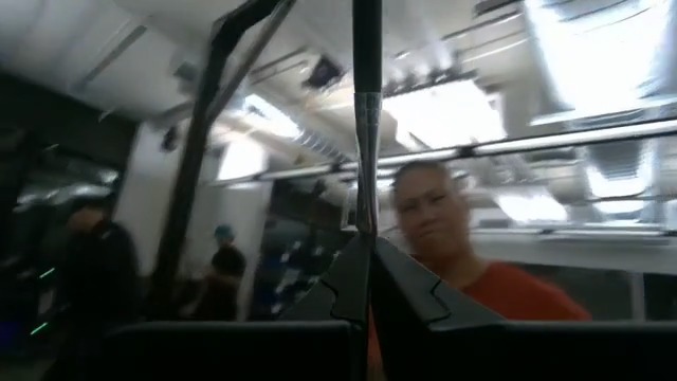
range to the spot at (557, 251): 3.4 meters
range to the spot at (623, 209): 3.0 meters
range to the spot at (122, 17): 2.5 meters
